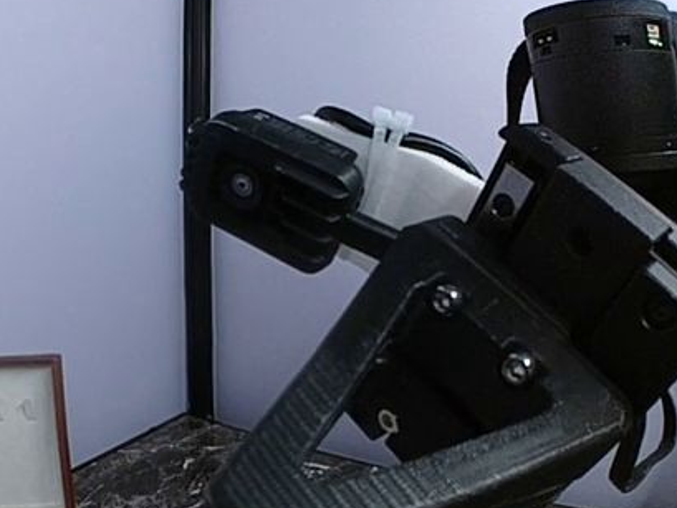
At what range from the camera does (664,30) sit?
164 mm

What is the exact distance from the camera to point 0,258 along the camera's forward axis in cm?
52.3

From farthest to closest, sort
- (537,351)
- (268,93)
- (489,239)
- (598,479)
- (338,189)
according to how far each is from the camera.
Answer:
(268,93), (598,479), (338,189), (489,239), (537,351)

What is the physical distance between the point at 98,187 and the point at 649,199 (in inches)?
24.39

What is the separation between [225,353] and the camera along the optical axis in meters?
0.842

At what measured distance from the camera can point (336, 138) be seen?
0.170 m

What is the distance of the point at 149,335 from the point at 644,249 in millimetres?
729

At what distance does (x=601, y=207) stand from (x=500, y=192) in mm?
28

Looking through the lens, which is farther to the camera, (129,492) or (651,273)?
(129,492)

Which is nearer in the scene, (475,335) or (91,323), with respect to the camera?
(475,335)

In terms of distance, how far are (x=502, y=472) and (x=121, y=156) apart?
0.683m

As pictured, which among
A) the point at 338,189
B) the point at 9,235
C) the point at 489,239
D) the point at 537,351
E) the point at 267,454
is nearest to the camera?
the point at 267,454

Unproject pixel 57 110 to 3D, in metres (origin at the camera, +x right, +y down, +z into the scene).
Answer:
(-0.315, -0.170, 0.579)

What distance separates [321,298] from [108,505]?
38.2 centimetres

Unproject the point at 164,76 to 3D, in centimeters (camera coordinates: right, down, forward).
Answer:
(-23.5, -25.0, 74.1)

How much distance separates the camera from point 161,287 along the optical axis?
0.768 metres

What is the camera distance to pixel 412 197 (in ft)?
0.543

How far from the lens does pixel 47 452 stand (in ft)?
1.153

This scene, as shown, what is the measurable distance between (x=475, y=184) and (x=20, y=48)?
560 mm

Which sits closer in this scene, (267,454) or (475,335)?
(267,454)

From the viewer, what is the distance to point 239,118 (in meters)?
0.165

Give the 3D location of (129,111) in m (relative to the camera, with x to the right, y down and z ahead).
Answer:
(-0.265, -0.189, 0.689)

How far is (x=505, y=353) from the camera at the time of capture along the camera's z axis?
0.111m
